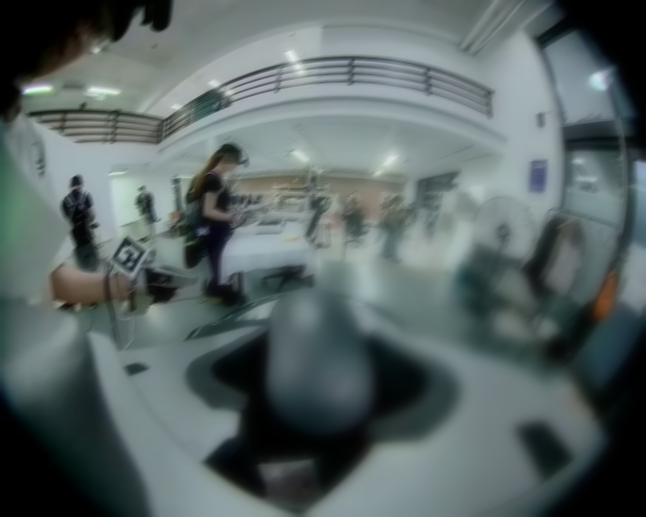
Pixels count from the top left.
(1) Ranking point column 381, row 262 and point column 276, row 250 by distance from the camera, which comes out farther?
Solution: Point column 381, row 262
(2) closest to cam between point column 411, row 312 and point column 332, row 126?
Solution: Point column 411, row 312
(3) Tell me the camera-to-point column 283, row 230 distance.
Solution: 5.0 feet
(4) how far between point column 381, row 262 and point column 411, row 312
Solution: 5.9 feet
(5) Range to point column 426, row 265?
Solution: 10.5 feet
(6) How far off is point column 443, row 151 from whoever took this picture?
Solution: 8.9 feet
